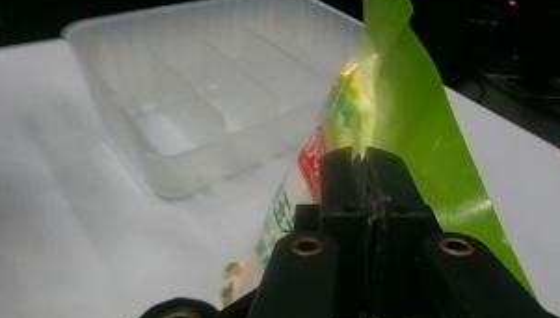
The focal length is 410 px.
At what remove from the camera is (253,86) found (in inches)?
13.67

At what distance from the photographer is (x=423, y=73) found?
0.149 metres

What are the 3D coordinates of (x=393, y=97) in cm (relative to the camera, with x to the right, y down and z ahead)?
(4.3, -2.3, 14.9)

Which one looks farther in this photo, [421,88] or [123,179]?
[123,179]

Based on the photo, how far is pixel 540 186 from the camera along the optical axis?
0.354 m

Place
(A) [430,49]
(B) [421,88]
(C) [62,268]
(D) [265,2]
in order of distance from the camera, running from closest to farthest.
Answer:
(B) [421,88] < (C) [62,268] < (D) [265,2] < (A) [430,49]

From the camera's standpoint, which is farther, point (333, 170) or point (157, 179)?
point (157, 179)

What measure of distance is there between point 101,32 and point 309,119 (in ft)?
0.610

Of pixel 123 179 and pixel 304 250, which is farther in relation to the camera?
pixel 123 179

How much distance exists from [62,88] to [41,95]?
2.0cm

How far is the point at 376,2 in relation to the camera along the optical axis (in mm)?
159

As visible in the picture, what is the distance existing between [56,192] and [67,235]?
0.153 feet

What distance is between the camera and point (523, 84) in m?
1.828

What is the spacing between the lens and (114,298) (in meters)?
0.257

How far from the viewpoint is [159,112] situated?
40.4 cm

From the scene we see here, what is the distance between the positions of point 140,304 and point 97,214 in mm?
85

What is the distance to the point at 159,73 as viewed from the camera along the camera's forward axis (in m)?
0.374

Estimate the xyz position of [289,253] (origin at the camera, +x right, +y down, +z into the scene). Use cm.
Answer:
(0.2, 1.7, 7.1)

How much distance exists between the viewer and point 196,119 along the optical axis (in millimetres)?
347

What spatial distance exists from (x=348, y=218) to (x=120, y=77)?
34.3 cm

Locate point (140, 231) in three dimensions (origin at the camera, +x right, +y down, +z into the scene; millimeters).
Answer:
(-98, 52, 296)

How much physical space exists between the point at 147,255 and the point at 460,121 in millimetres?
340

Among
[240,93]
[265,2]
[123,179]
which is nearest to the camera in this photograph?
[123,179]
